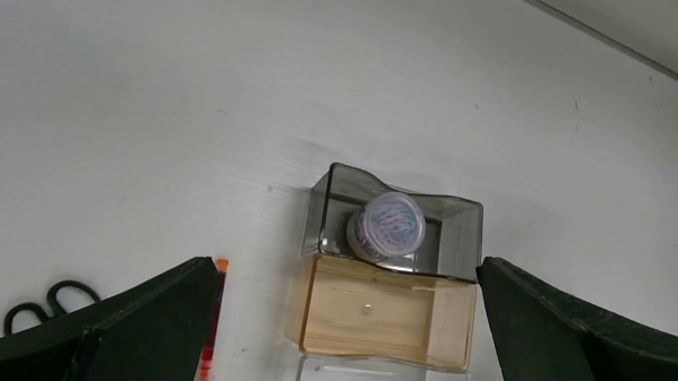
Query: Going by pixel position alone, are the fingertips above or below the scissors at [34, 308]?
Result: above
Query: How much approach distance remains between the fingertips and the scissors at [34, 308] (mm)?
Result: 73
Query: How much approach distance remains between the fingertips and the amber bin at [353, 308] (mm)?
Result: 121
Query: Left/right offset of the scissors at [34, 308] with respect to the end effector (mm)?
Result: 241 to the left
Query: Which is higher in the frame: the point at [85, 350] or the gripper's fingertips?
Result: the gripper's fingertips
